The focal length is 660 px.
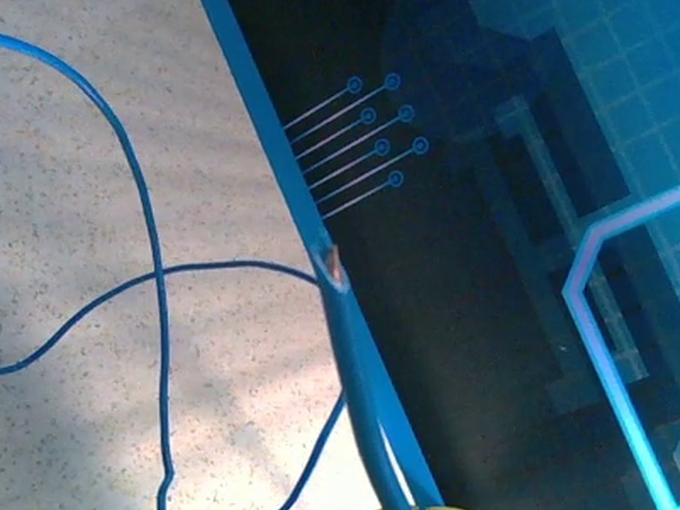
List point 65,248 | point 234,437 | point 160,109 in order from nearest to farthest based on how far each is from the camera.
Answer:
point 65,248, point 234,437, point 160,109

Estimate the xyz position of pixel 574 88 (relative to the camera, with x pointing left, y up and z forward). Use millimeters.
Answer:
(-221, 157, 614)

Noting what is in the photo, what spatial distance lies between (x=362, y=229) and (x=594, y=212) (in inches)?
9.61

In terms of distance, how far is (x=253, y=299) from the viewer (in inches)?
21.94

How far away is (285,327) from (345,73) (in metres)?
0.300

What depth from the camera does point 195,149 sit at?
1.916 ft

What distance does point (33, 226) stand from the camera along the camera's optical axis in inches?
16.10

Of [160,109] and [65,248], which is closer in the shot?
[65,248]

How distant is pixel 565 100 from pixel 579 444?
0.335 metres

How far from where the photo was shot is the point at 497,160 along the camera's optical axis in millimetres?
650

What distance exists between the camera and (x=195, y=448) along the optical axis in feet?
1.417

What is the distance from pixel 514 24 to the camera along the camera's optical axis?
63.8 cm

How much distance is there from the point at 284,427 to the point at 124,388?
146 mm

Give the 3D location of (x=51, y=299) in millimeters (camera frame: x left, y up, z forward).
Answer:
(164, -26, 396)

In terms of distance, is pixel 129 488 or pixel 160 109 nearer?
pixel 129 488

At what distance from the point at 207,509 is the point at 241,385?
103 millimetres

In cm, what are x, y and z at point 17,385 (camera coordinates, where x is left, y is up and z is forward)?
(16.5, -6.8, 35.4)

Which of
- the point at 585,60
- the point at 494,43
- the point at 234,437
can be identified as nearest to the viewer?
the point at 234,437

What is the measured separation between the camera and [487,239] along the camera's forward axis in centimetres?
65.8

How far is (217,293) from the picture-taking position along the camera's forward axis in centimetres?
52.1

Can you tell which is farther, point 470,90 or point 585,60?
point 470,90

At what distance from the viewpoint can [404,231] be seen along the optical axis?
698 mm

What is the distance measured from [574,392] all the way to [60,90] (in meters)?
0.507
